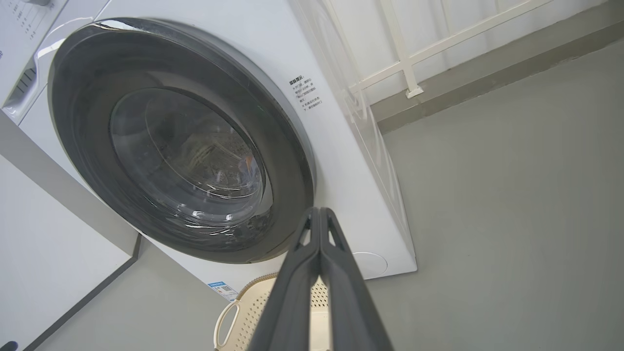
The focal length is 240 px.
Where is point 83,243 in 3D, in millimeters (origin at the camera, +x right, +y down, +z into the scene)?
(-1281, 390, 1273)

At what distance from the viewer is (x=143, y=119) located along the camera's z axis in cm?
41.5

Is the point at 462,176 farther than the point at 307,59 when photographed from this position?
Yes

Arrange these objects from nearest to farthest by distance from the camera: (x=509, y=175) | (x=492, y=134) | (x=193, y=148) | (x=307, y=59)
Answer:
(x=307, y=59) → (x=193, y=148) → (x=509, y=175) → (x=492, y=134)

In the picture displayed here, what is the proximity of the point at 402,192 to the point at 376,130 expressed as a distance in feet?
0.76

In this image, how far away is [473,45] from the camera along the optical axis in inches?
36.84

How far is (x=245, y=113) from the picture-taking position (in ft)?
1.00

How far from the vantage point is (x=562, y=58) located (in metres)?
0.79

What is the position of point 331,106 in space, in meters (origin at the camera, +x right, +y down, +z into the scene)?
(0.027, -0.093, 0.327)

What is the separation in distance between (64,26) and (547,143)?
103.1 centimetres

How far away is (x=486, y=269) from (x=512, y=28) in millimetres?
973

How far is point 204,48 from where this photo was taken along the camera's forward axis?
0.884 ft

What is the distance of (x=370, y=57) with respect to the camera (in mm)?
967

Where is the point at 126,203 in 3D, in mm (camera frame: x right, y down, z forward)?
(-386, 62, 485)

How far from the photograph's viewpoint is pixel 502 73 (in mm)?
849

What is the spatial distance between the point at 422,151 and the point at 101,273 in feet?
6.00

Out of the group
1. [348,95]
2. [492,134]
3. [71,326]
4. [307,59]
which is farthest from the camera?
[71,326]

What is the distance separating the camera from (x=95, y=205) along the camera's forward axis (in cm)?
141.2

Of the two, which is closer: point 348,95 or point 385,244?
point 348,95

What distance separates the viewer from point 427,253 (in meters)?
0.55

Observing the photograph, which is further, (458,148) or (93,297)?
(93,297)

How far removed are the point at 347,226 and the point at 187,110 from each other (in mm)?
349

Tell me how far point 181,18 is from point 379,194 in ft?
1.24
